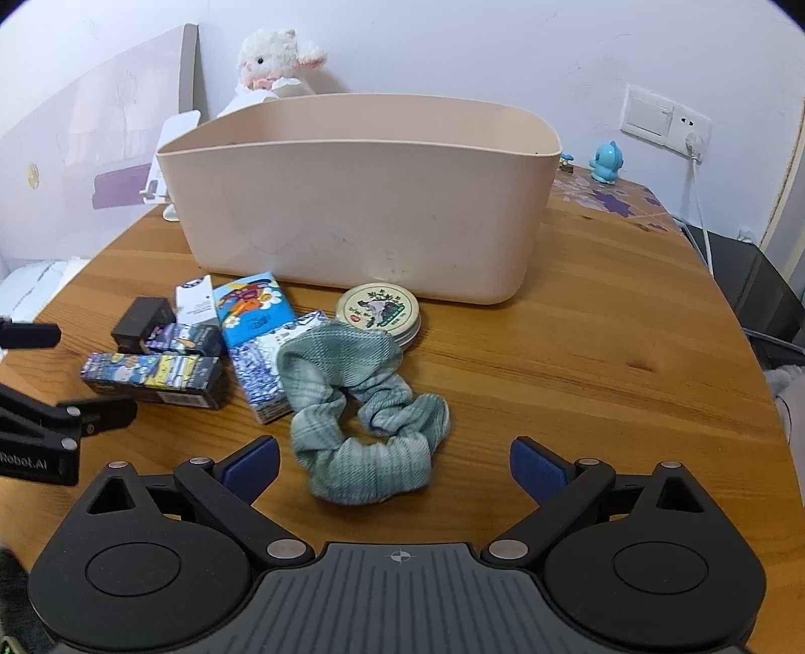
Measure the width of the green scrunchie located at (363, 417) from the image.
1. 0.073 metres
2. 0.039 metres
1
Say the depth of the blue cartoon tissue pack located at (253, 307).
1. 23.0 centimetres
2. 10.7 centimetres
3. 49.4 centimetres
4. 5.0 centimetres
1
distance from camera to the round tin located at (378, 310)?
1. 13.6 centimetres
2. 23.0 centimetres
2
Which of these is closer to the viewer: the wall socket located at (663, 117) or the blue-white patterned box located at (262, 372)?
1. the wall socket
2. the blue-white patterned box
2
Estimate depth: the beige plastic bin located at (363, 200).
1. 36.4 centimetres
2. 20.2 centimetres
2
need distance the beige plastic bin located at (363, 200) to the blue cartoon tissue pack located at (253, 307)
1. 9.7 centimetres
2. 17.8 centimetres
1
